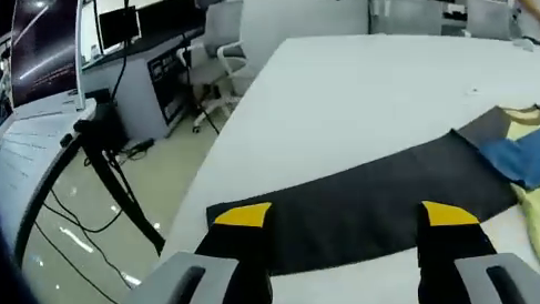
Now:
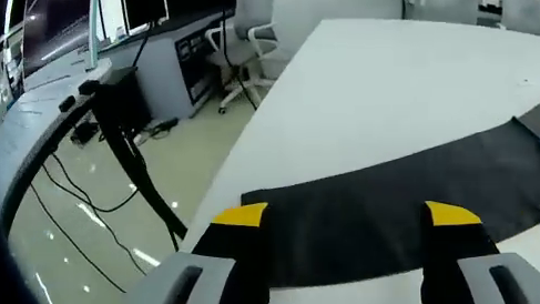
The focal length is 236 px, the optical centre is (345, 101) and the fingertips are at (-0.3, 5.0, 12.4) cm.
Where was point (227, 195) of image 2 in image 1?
[198, 207]
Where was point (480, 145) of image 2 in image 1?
[414, 159]
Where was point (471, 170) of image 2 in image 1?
[404, 181]
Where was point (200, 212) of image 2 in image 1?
[175, 224]
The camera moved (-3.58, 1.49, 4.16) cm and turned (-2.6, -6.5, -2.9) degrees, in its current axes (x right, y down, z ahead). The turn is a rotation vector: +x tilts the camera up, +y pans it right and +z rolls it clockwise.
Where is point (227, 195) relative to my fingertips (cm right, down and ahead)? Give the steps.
In image 1: (198, 207)
Lens distortion: too large to triangulate
Depth by eye ≈ 17.6 cm
Right of the camera ≈ -10.3 cm
Down from the camera ≈ 8.3 cm
From the fingertips = (right, down, depth) − fingertips = (-10.3, 8.3, 17.6) − (-0.3, 5.0, 12.4) = (-10.0, 3.3, 5.2) cm
Between the fingers? no
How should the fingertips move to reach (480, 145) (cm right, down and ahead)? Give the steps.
In image 1: (414, 159)
Lens distortion: too large to triangulate
Depth by eye ≈ 22.0 cm
Right of the camera ≈ 14.6 cm
Down from the camera ≈ 4.8 cm
From the fingertips = (right, down, depth) − fingertips = (14.6, 4.8, 22.0) − (-0.3, 5.0, 12.4) = (14.9, -0.2, 9.6) cm
Between the fingers? no
